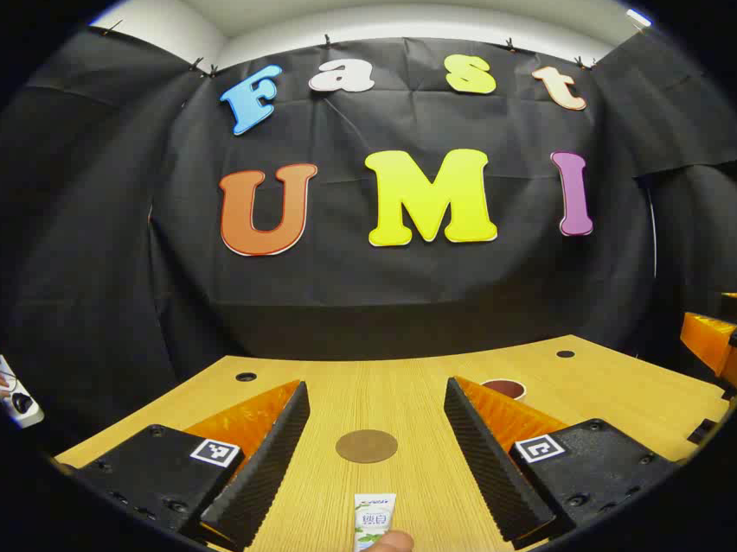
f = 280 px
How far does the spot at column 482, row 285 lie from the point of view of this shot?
The depth is 67.9 centimeters.
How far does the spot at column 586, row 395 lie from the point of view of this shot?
The depth is 36.5 centimeters.
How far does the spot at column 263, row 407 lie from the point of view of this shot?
The depth is 11.2 centimeters.
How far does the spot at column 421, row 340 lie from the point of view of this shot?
The depth is 69.6 centimeters.
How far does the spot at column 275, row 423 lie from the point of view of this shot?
The depth is 9.9 centimeters.
